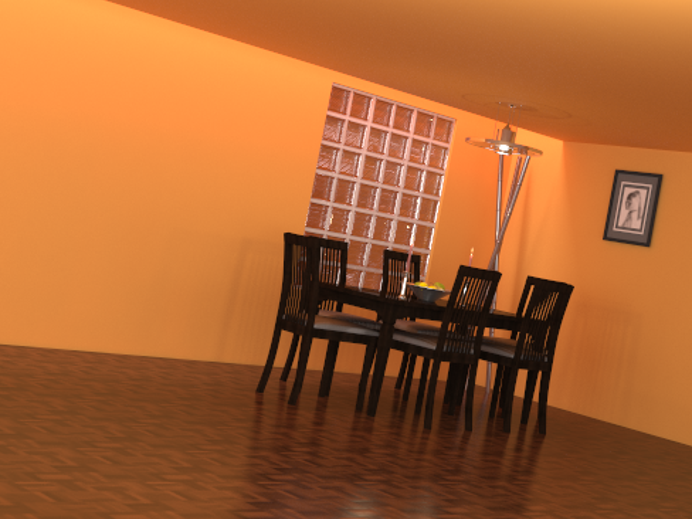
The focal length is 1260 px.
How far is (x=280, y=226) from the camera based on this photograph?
24.1 ft

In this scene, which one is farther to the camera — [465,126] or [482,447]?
[465,126]

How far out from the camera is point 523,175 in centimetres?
806

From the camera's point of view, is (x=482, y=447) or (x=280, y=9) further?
(x=482, y=447)

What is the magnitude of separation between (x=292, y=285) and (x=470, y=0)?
226cm

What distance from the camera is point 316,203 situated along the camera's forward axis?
7.52m

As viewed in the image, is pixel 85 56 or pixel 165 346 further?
pixel 165 346

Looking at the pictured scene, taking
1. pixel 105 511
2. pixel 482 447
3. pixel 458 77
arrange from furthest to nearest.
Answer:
pixel 458 77
pixel 482 447
pixel 105 511

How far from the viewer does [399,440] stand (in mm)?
5525

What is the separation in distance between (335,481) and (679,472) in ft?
7.78

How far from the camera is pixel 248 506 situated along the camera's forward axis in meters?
3.77

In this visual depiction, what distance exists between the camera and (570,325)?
800cm

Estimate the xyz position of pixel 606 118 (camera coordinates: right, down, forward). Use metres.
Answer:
(1.40, -0.76, 6.67)

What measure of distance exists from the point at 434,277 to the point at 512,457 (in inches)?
108

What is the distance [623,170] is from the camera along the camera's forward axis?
7811mm

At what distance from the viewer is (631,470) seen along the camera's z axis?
5.86 metres

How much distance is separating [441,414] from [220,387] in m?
1.22

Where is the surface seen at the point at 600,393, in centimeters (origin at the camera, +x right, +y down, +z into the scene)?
(159, 84, 776)

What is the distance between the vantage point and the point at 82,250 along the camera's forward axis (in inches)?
258

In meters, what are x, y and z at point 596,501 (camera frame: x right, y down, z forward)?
(0.97, 0.94, 4.87)

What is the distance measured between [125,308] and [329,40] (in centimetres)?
192

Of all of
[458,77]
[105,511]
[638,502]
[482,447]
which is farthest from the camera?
[458,77]

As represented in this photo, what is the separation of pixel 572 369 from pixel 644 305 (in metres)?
0.67
